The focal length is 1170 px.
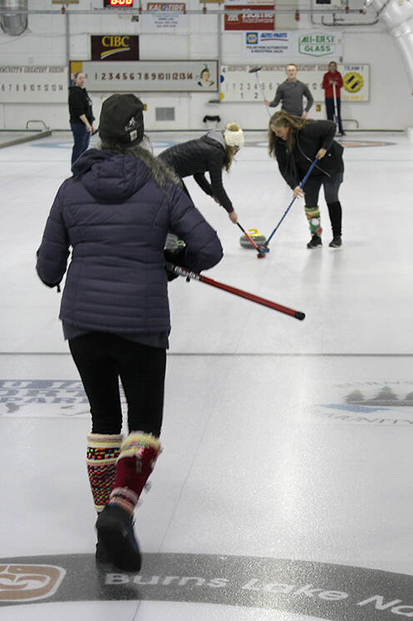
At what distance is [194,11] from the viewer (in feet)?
91.5

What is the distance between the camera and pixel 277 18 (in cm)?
2786

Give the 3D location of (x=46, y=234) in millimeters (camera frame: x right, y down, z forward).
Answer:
(-506, -240, 3715)

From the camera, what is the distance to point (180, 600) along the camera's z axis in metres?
3.36

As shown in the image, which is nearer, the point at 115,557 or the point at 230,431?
the point at 115,557

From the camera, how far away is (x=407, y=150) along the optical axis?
2268 cm

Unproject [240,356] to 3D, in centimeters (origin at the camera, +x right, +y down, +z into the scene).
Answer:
(19, 26, 658)

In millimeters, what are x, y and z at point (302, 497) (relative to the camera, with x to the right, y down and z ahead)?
(350, 684, 4264)

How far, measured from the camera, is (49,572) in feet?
11.8

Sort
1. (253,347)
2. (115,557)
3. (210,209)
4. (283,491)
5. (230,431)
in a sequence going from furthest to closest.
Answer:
(210,209), (253,347), (230,431), (283,491), (115,557)

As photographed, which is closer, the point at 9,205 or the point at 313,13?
the point at 9,205

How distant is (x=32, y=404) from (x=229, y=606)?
248 centimetres

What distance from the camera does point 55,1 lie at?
28.2 m

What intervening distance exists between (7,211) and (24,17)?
52.4 ft

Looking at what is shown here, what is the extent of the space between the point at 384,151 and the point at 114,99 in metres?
18.9

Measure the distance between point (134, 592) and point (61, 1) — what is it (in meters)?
26.2

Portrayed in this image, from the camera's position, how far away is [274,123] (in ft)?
31.2

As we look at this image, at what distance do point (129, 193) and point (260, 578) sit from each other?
4.06ft

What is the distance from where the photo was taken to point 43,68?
93.2 feet

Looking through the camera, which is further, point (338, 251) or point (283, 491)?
point (338, 251)

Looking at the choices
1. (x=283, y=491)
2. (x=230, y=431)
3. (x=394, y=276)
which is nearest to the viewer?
(x=283, y=491)

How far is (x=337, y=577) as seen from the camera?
138 inches

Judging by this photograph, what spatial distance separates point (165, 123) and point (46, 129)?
116 inches
